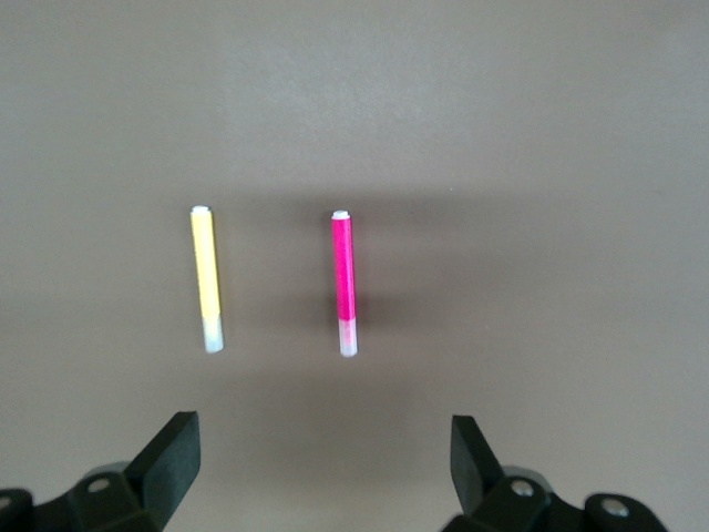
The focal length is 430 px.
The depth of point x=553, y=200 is 37 centimetres.
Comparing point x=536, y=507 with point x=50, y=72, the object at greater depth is point x=50, y=72.
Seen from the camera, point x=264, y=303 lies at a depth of 39 centimetres.
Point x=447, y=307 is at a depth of 39 centimetres.
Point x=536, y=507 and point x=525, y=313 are 32 centimetres apart.
